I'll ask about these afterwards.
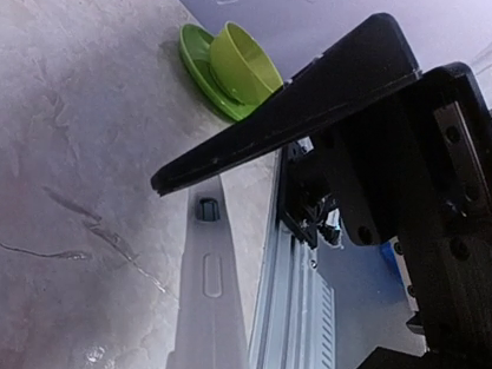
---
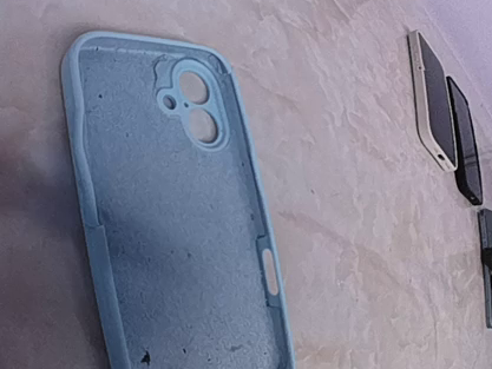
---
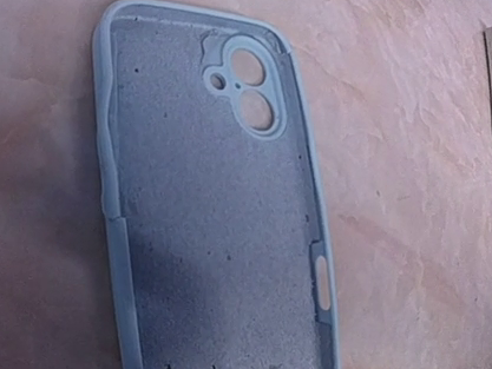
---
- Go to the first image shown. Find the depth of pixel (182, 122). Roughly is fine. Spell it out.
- Three hundred eighty millimetres.
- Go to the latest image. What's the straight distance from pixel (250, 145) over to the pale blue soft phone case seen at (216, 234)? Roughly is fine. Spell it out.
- Thirty-six millimetres.
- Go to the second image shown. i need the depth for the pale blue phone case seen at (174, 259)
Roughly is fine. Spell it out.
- One hundred forty-eight millimetres.
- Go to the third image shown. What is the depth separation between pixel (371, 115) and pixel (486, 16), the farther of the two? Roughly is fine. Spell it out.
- One hundred ninety-one millimetres.
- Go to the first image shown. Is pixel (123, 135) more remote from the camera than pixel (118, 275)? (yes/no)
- Yes.
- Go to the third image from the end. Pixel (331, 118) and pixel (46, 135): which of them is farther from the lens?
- Pixel (46, 135).
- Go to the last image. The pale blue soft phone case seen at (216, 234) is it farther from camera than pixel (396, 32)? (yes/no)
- No.
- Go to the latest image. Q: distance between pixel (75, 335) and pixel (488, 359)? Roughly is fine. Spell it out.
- Two hundred seventy-seven millimetres.
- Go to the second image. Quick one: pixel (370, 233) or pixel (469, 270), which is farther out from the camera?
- Pixel (469, 270).
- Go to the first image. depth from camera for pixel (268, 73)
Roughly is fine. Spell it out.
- Five hundred twenty-seven millimetres.
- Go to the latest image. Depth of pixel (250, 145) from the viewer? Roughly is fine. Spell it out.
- One hundred forty-eight millimetres.
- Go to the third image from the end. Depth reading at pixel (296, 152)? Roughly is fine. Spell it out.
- Five hundred eighty-seven millimetres.
